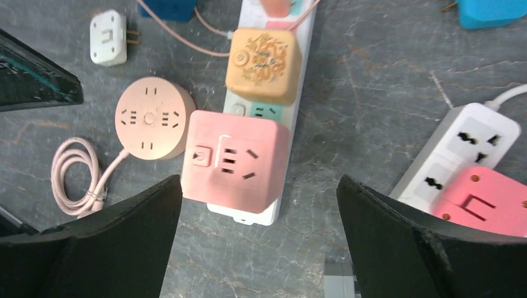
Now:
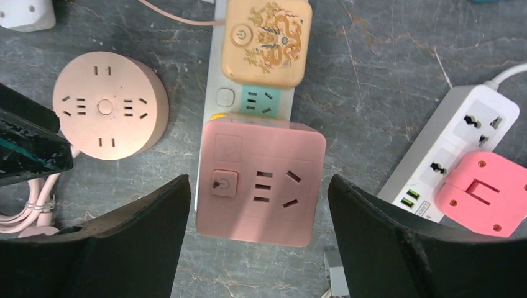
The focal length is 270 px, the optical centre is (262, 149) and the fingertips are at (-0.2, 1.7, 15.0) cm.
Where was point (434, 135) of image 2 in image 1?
[429, 150]
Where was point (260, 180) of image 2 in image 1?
[227, 155]
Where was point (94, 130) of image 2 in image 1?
[139, 135]
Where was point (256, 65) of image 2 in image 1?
[250, 80]
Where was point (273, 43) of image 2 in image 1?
[263, 63]
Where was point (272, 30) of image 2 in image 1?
[263, 53]
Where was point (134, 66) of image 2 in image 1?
[172, 87]
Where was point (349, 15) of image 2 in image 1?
[349, 46]
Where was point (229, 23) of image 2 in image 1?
[232, 50]
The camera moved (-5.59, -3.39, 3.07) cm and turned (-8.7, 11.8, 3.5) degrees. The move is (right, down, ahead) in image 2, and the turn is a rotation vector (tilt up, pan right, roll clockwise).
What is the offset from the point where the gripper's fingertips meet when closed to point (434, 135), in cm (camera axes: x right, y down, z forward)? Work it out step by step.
In image 1: (429, 150)
Lens distortion: small
Without the rotation = (429, 150) rotated by (8.7, -11.8, -3.5) degrees = (360, 103)
Shift in x = 360 - 434 = -74 px
Pixels from centre = 360 - 262 = 98 px
Depth = (focal length * move right - pixels from centre * move ahead) / shift = (270 * (-5.59) - 98 * 3.07) / (-74) = (-1509.3 - 300.86) / (-74) = -1810.16 / (-74) = 24.5 cm
Right of the camera ≈ 15.9 cm
Down from the camera ≈ -1.4 cm
From the fingertips = (right, down, depth) - fingertips = (15.9, -1.4, 24.5) - (-0.2, 1.7, 15.0) = (16.1, -3.1, 9.5) cm
Between the fingers? no
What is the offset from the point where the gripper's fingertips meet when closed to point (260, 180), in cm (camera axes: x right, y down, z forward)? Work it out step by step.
In image 1: (227, 155)
Lens distortion: small
Without the rotation = (227, 155) rotated by (8.7, -11.8, -3.5) degrees = (167, 117)
Shift in x = 167 - 260 = -93 px
Pixels from centre = 167 - 262 = -95 px
Depth = (focal length * move right - pixels from centre * move ahead) / shift = (270 * (-5.59) - (-95) * 3.07) / (-93) = (-1509.3 - (-291.65)) / (-93) = -1217.65 / (-93) = 13.1 cm
Right of the camera = (x - centre x) * depth / focal length = (260 - 262) * 13.1 / 270 = -0.1 cm
Down from the camera = (y - centre y) * depth / focal length = (180 - 149) * 13.1 / 270 = 1.5 cm
From the fingertips = (right, down, depth) - fingertips = (-0.1, 1.5, 13.1) - (-0.2, 1.7, 15.0) = (0.1, -0.2, -1.9) cm
Between the fingers? maybe
